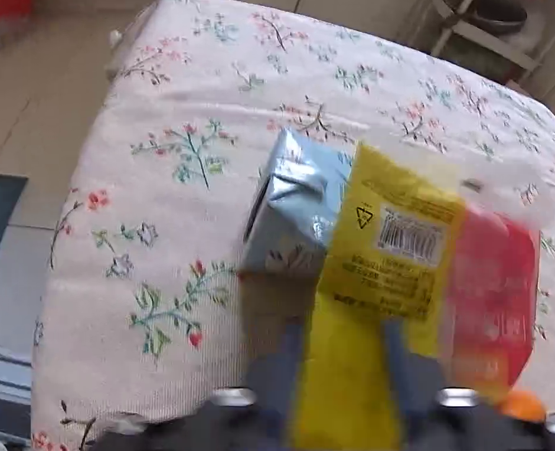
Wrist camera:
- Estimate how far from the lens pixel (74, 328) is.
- 11.9 centimeters.
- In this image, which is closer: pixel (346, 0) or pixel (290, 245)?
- Pixel (290, 245).
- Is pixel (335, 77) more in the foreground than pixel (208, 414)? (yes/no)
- No.
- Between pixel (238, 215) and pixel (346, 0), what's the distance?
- 109.1 centimeters.
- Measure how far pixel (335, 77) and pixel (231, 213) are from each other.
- 15.0 centimeters.
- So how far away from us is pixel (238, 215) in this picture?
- 16.6 centimeters.
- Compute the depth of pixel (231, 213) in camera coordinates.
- 16.6 centimeters.
